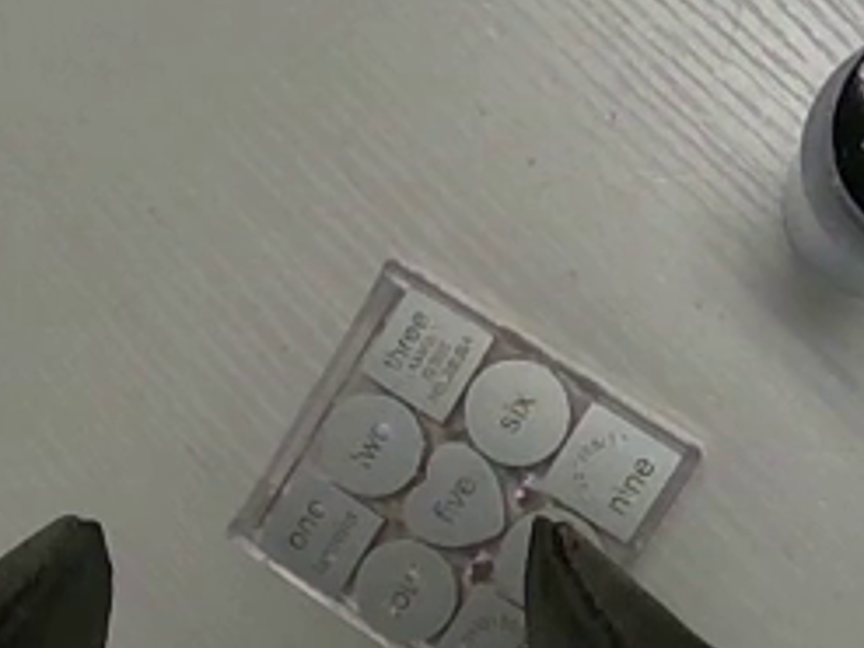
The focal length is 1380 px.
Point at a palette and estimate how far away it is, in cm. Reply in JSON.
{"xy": [445, 432], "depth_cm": 26.4}
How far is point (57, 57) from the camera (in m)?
0.29
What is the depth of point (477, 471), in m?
0.26
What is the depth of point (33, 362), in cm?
29.6
